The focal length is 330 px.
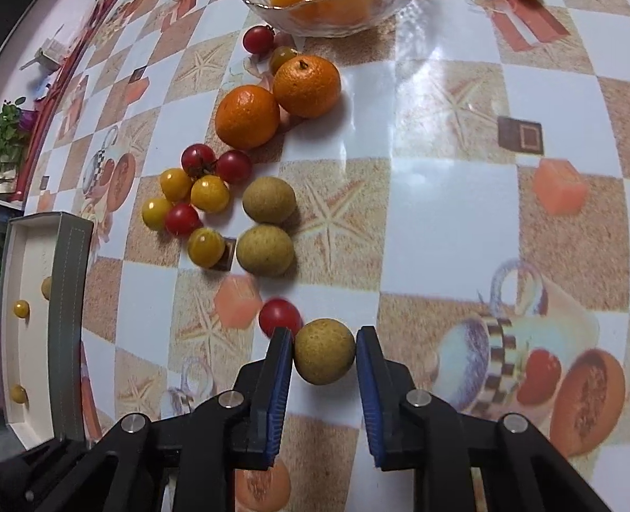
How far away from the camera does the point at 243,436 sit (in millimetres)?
68

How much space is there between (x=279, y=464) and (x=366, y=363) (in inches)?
3.95

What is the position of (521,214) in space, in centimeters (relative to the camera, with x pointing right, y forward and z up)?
(9.4, 12.5, 1.9)

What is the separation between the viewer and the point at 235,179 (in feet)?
0.574

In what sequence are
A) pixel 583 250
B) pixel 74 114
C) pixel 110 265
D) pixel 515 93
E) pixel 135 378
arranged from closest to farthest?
pixel 583 250 → pixel 515 93 → pixel 135 378 → pixel 110 265 → pixel 74 114

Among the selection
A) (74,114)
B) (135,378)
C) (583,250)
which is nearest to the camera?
(583,250)

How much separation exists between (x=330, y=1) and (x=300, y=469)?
0.800ft

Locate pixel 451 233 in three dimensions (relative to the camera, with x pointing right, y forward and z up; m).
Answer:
(0.061, 0.137, 0.010)

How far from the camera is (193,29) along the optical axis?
0.245 m

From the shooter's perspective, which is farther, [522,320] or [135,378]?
[135,378]

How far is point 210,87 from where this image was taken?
8.42 inches

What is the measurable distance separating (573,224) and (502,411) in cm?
9.1

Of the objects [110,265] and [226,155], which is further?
[110,265]

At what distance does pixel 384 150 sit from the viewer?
15.5 cm

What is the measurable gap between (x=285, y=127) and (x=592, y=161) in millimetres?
171

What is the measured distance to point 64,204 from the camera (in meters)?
0.282

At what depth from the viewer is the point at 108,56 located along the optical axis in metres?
0.322

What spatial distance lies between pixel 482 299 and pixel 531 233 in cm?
3.8

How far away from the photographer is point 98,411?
213 mm

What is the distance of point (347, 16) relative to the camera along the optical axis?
0.475ft

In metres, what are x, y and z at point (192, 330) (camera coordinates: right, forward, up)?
(-0.073, 0.182, -0.044)

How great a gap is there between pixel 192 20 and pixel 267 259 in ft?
0.934

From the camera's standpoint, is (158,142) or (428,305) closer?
(428,305)
